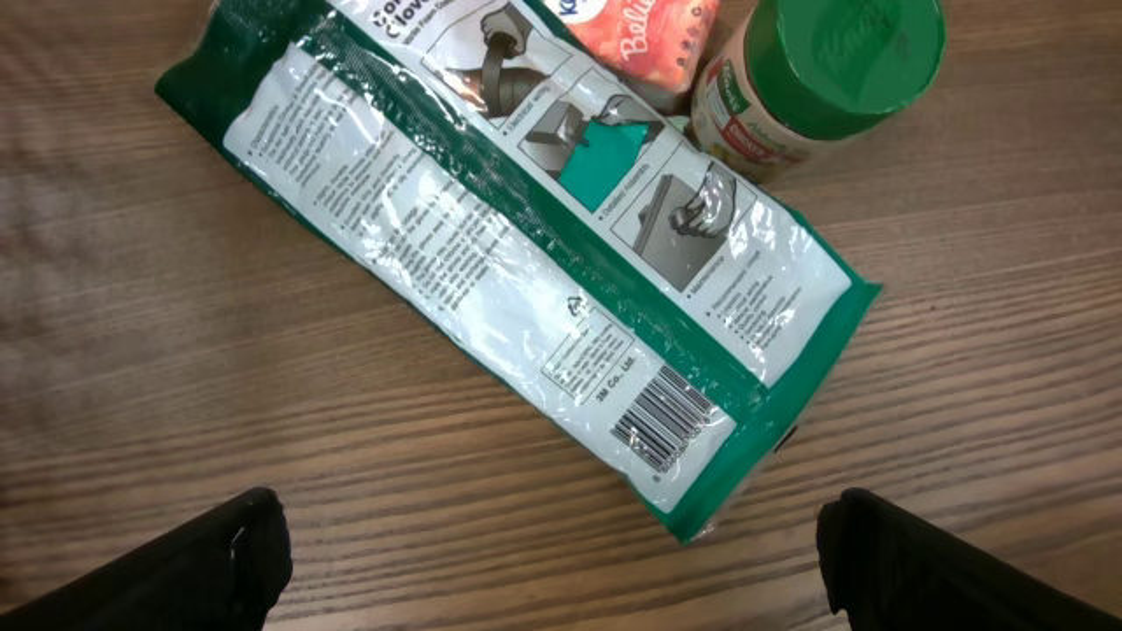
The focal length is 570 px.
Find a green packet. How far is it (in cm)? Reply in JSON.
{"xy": [633, 286], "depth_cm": 22.4}
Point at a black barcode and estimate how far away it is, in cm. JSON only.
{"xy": [660, 423], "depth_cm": 23.1}
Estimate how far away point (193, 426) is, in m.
0.238
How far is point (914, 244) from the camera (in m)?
0.290
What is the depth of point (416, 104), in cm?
21.3
